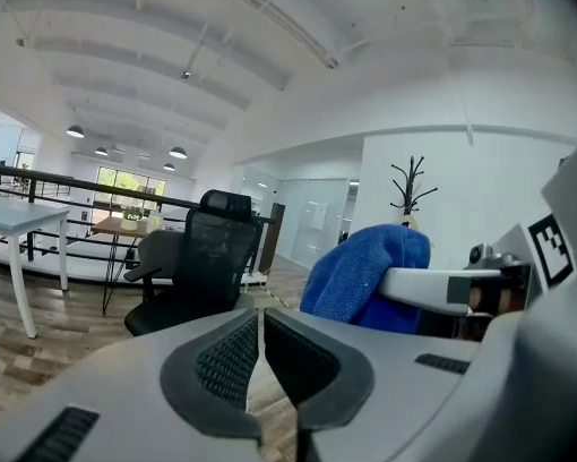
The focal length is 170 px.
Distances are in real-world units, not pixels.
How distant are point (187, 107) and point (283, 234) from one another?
4565 millimetres

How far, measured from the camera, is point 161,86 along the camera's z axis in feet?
8.351

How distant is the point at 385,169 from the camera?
5.076ft

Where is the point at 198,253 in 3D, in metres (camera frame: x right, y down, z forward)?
(-0.577, 0.147, 1.002)

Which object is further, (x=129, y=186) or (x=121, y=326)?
(x=129, y=186)

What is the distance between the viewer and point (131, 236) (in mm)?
889

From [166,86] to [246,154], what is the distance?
2.637 metres

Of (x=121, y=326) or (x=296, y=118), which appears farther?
(x=296, y=118)

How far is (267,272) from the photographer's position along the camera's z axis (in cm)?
272.8

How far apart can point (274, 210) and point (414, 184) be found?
73.85 inches

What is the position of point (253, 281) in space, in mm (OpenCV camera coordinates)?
(-497, 751, 2437)

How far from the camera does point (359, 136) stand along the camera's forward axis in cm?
176.6

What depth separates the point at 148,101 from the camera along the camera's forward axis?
2.901m

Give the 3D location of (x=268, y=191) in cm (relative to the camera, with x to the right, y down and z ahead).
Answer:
(-61.3, -124.5, 531.2)

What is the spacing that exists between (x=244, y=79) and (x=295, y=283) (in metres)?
4.178

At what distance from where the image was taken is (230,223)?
41.82 inches

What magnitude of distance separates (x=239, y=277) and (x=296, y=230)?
3859 mm

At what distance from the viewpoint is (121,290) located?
46.77 inches

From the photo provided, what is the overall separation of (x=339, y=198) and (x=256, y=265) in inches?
100.96

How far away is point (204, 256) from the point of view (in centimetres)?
100.6

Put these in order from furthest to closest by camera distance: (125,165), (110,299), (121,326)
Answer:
(125,165) → (110,299) → (121,326)

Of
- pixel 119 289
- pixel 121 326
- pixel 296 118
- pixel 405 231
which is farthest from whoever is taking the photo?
pixel 296 118

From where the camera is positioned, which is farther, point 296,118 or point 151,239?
point 296,118
